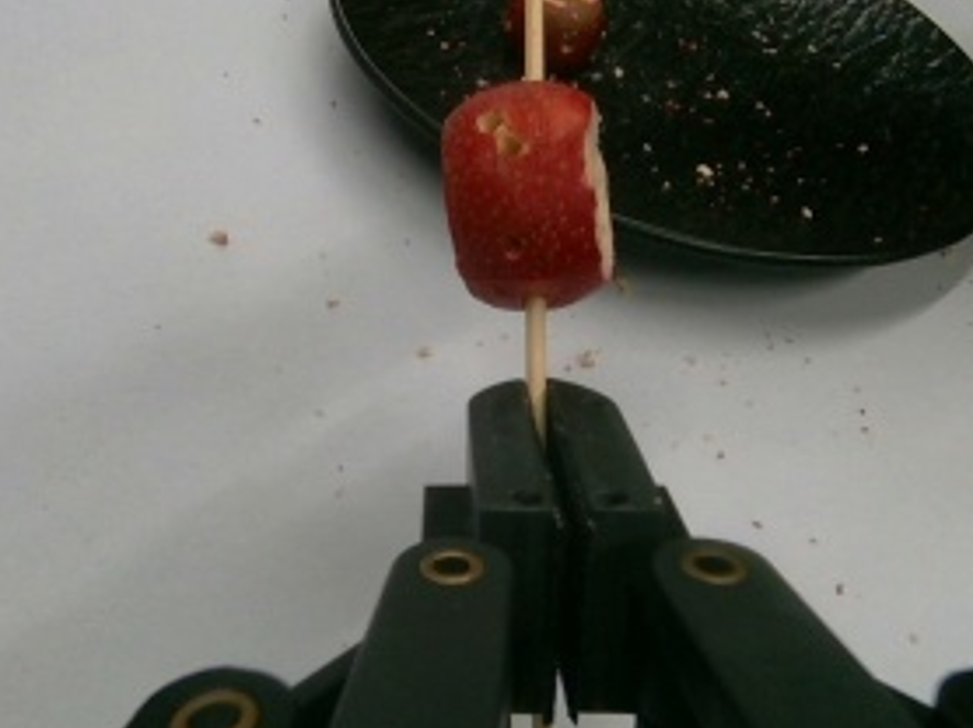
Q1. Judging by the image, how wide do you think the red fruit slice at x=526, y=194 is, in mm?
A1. I'd put it at 18 mm.

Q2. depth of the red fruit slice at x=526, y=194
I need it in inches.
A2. That's 3.4 in.

